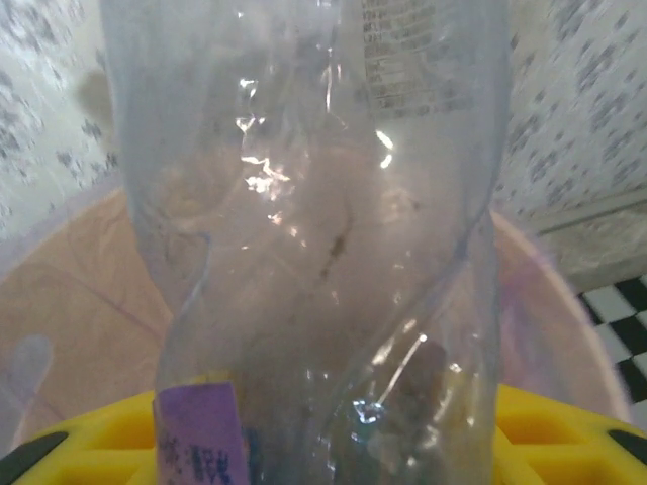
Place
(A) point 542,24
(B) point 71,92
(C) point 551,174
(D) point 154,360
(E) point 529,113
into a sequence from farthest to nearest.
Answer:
(C) point 551,174
(E) point 529,113
(A) point 542,24
(D) point 154,360
(B) point 71,92

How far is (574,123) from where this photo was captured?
0.455 metres

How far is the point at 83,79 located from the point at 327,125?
0.190 meters

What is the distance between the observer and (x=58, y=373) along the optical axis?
0.677 feet

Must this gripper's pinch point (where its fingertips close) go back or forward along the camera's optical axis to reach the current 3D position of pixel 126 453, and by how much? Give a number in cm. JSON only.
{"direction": "back", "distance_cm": 3.4}

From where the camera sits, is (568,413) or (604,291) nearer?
(568,413)

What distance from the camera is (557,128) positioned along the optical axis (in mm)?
452

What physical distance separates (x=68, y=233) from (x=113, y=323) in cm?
7.1

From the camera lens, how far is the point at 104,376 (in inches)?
9.59

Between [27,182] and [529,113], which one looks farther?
[529,113]

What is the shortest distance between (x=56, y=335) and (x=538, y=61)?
0.433 metres

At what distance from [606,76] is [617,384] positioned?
39.8 cm

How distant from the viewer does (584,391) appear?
0.150 metres

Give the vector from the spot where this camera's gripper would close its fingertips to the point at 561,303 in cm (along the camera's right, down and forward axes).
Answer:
(9.7, -0.9, 7.3)

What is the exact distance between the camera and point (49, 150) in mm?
281

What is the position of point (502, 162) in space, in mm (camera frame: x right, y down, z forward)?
(204, -95, 462)

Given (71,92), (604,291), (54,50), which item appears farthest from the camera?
(604,291)

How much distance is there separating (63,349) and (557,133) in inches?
20.20

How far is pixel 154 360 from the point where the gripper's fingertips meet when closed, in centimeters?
23.6

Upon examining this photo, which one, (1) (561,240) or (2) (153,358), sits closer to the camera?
(2) (153,358)

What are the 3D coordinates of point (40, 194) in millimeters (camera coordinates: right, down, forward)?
(-224, -38, 305)

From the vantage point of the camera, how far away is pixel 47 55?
0.778ft

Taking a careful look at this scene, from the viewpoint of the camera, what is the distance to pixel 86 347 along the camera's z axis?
22.6 centimetres

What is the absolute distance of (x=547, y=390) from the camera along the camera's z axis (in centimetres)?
16.8

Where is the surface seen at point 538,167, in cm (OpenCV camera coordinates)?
(26.5, -9.6, 49.8)

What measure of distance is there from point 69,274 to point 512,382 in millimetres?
229

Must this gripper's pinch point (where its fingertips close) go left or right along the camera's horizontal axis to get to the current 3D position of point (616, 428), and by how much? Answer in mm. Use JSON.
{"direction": "right", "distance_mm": 44}
